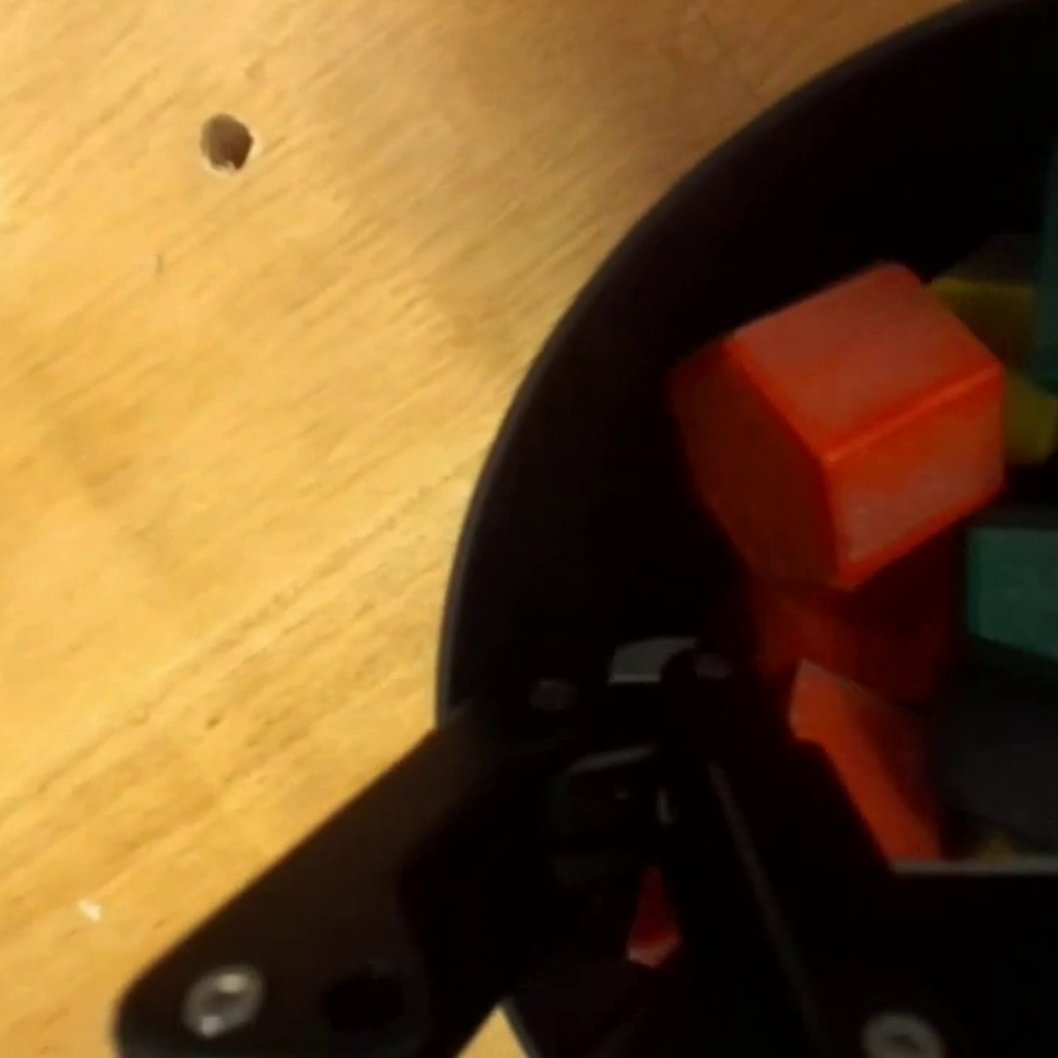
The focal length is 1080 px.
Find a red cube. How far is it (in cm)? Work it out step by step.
Pixel: (836, 401)
Opposite edges: (713, 512), (978, 340)
Span in pixels = √((978 − 713)² + (512 − 340)²) = 316 px
Physical span ≈ 3.9 cm
Depth = focal length × physical span / span in pixels = 1080 × 3.9 / 316 = 13.3 cm
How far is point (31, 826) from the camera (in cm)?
22.7
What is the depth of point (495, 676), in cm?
13.4
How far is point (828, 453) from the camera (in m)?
0.118
